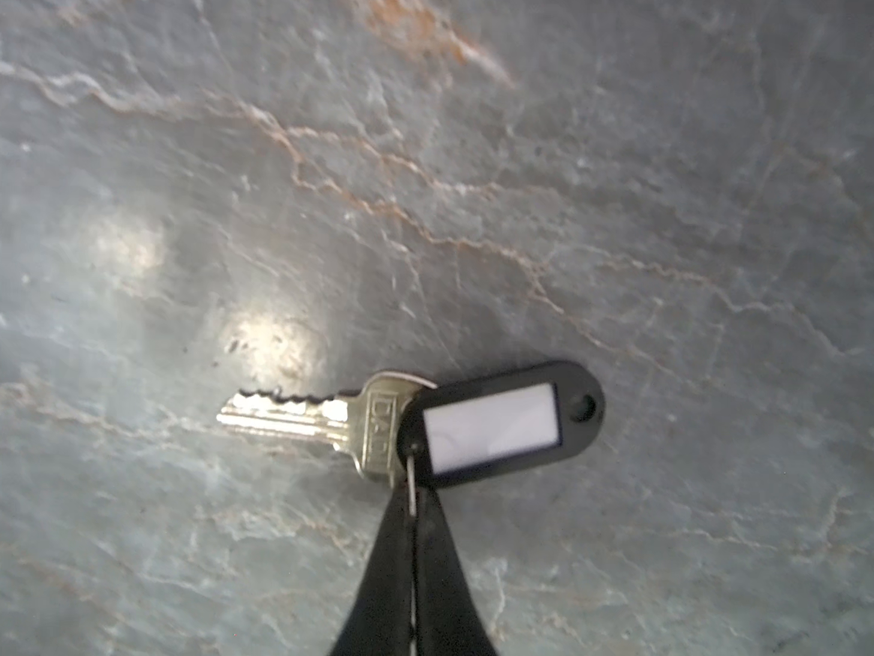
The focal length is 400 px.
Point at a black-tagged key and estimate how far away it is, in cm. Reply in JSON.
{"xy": [486, 427], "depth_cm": 9.4}
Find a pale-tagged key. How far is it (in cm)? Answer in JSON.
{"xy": [350, 422], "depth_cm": 9.6}
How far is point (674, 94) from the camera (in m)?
0.079
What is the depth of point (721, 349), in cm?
9.2
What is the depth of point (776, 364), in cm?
9.2
